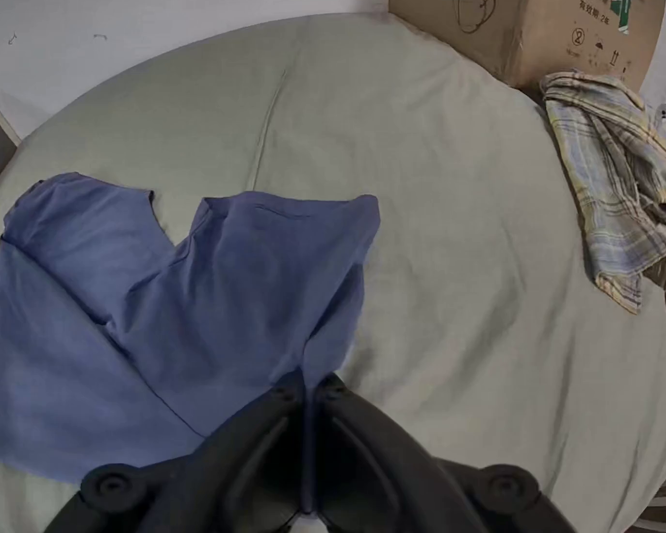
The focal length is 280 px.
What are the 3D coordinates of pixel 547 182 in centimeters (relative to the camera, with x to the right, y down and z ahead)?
(22.8, -8.6, 22.6)

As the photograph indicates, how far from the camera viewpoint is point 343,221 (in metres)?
0.191

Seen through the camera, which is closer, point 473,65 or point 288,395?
point 288,395

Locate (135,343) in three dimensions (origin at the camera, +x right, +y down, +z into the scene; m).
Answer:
(-0.134, 0.054, 0.151)

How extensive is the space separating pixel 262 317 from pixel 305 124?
0.214m

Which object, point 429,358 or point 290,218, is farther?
point 290,218

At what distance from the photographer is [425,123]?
269 millimetres

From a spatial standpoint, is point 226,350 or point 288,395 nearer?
point 288,395

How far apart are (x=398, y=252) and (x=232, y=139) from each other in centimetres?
21.4

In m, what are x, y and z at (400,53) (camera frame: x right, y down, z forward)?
(0.129, -0.374, 0.385)

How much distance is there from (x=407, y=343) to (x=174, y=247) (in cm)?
18.5

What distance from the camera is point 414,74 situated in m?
0.337

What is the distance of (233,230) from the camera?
19.0cm

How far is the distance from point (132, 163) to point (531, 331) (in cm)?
43.8

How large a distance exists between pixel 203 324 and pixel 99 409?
0.367ft

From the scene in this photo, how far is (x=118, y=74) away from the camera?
567mm

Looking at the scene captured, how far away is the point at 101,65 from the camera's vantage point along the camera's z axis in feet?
1.682

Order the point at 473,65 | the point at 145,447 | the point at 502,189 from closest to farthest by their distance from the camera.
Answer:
1. the point at 145,447
2. the point at 502,189
3. the point at 473,65

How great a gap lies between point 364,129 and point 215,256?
0.639ft

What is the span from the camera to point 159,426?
133 mm

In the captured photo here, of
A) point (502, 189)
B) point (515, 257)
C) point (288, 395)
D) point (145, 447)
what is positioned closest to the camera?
point (288, 395)

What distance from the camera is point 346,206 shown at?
20.0 centimetres

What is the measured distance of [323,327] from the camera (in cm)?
15.5
